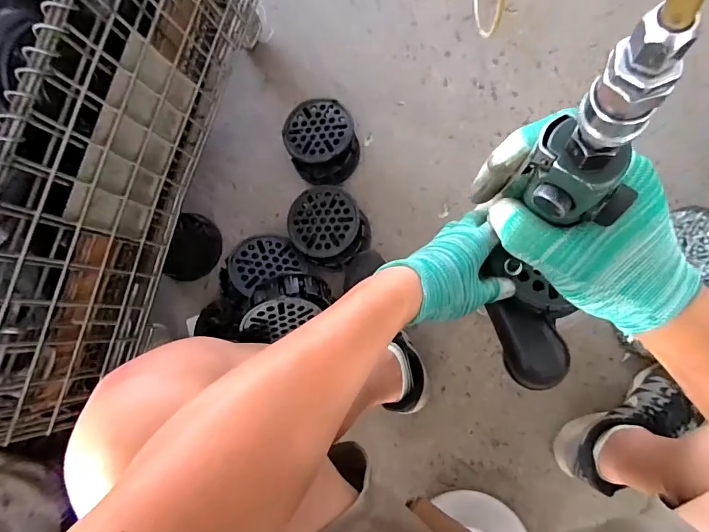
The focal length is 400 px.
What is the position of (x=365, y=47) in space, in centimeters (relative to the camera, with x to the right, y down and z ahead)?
(2.6, -44.0, 80.5)

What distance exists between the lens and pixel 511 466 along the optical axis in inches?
25.96

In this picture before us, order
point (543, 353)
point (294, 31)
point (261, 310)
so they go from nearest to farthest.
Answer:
point (543, 353) < point (261, 310) < point (294, 31)

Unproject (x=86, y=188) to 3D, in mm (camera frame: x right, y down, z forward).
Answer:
(-318, -93, 517)

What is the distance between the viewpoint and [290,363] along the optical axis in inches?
10.07

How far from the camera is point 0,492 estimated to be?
66.1 cm

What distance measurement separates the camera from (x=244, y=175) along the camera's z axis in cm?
84.2

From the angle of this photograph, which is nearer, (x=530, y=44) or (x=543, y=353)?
(x=543, y=353)

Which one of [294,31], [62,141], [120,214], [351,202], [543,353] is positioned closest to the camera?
[543,353]

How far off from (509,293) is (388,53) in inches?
24.18

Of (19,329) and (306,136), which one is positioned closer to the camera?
(19,329)

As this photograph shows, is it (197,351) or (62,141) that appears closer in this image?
(197,351)

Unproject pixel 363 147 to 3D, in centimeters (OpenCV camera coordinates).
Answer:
(2.1, -23.5, 78.9)

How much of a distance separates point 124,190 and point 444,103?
0.559 metres

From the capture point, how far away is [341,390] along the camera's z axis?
0.893 ft

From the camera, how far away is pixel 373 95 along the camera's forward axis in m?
0.796

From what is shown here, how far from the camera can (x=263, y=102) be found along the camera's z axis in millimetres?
833

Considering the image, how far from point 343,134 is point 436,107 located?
0.191m

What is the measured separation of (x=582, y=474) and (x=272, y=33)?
96.7 centimetres

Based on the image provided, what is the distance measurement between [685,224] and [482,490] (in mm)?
573

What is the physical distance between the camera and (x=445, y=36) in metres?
0.769

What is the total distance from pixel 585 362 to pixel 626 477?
0.198 meters

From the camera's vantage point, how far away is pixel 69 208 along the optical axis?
0.506 meters
